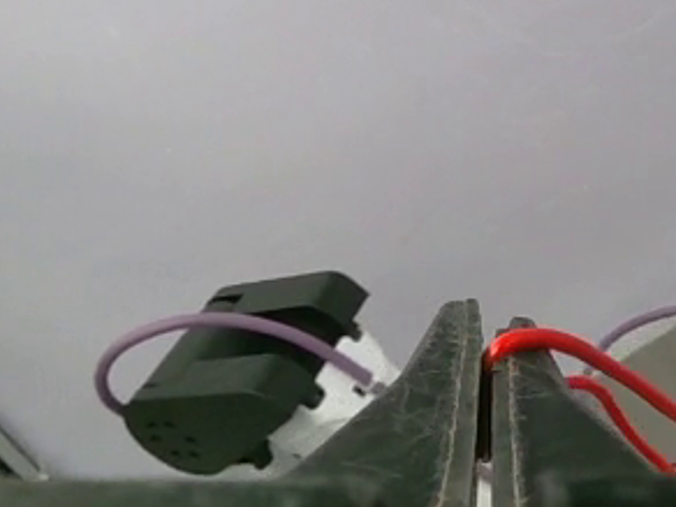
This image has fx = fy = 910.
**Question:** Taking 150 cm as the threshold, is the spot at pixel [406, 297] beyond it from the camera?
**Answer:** nope

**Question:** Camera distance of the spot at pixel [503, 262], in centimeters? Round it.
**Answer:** Close to 92 cm.

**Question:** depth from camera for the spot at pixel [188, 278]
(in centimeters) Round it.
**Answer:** I'd estimate 85 cm.

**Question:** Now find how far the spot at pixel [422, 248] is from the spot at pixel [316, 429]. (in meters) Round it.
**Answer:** Close to 0.44 m.

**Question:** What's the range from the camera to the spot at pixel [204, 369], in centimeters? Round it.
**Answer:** Its depth is about 49 cm.

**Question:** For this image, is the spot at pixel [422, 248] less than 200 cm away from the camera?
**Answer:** yep

